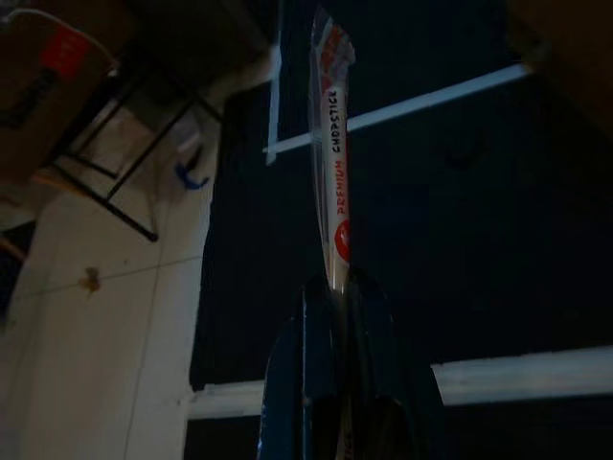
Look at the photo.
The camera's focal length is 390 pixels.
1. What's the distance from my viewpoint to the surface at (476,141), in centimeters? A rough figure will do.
It's 77 cm away.
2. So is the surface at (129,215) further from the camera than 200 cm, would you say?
nope
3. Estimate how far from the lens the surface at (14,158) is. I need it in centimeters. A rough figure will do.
It's about 78 cm away.
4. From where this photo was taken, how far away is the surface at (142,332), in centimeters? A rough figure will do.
101 cm.
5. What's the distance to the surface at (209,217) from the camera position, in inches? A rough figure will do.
I'd estimate 42 in.
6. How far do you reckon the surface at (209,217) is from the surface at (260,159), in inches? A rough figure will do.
It comes to 8 in.
